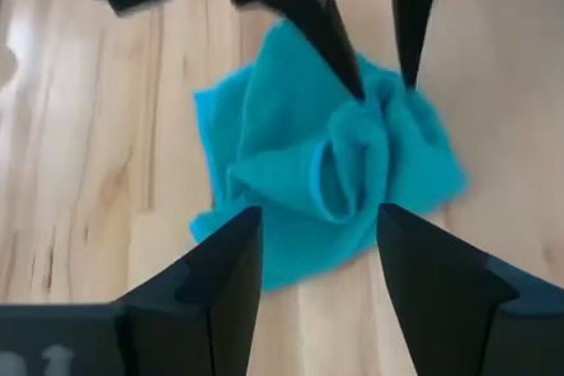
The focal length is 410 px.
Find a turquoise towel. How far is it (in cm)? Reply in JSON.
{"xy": [316, 154], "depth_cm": 22.0}
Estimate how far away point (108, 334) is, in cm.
3.5
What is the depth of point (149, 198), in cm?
30.9
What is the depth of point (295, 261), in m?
0.237
